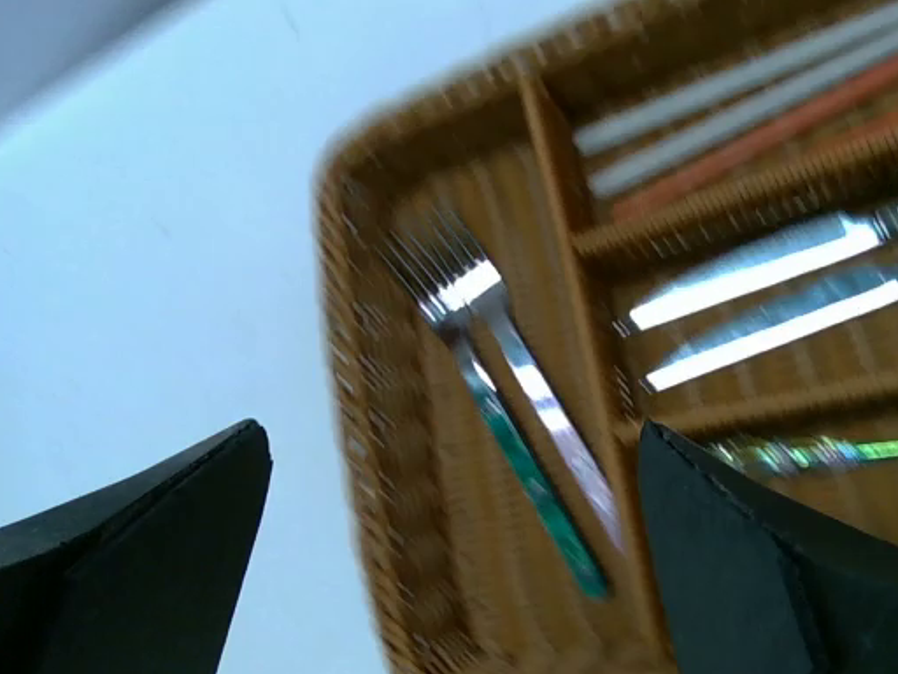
Which way, and how far, should the hand shift sideways to be centered on the shiny spoon @ (832, 450)? Answer in m. 0.157 m to the right
Left/right offset of the tray @ (376, 457) with respect to the end effector? Answer in m. 0.046 m to the left
In the approach direction, what's the distance between the fingertips and the tray @ (376, 457)? Answer in m. 0.094 m
find the forward offset of the shiny spoon @ (832, 450) from the fingertips along the approach axis
Answer in m. 0.076 m
